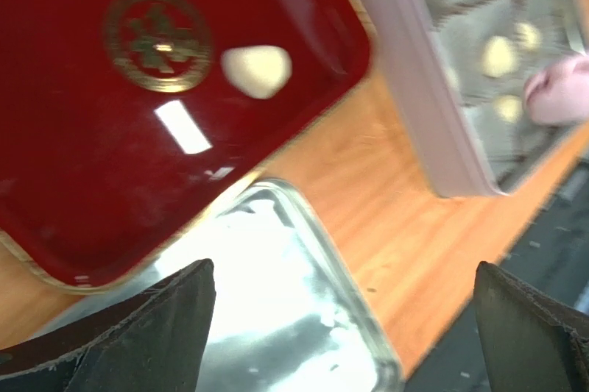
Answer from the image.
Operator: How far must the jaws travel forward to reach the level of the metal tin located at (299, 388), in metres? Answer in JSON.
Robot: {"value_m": 0.029}
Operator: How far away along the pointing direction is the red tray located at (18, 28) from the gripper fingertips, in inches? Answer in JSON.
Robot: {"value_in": 4.9}
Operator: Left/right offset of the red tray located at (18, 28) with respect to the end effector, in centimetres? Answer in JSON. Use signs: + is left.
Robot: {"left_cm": 15.2}
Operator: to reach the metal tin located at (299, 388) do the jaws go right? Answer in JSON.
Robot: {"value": false}
